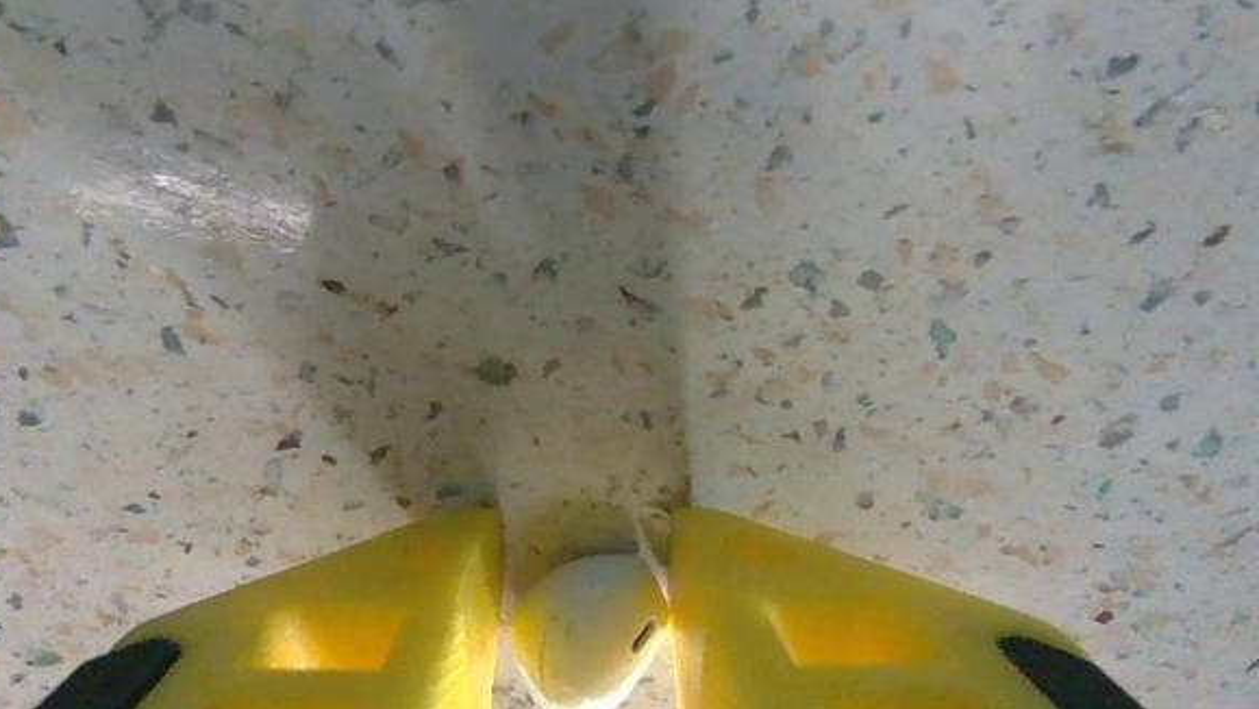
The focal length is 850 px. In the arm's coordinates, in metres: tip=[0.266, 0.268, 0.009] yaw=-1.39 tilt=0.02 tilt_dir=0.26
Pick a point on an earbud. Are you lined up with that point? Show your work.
Earbud: pixel (592, 627)
Spot straight below the gripper: (579, 549)
Gap right in the picture: about 0.001 m
Gap up in the picture: about -0.003 m
Picture right, in the arm's axes = (cos(yaw), sin(yaw)) = (cos(-1.39), sin(-1.39)) = (0.180, -0.984)
Picture up, in the arm's axes = (-sin(yaw), cos(yaw)) = (0.984, 0.180)
Move = gap right * picture right + gap up * picture up = 0.001 * (0.180, -0.984) + (-0.003) * (0.984, 0.180) = (-0.003, -0.002) m
Target = tip + move = (0.266, 0.268) + (-0.003, -0.002) = (0.263, 0.266) m
Distance to move = sqrt((-0.003)^2 + (-0.002)^2) = 0.004 m
Lined up (within 0.02 m)? 0.004 < 0.02, so yes
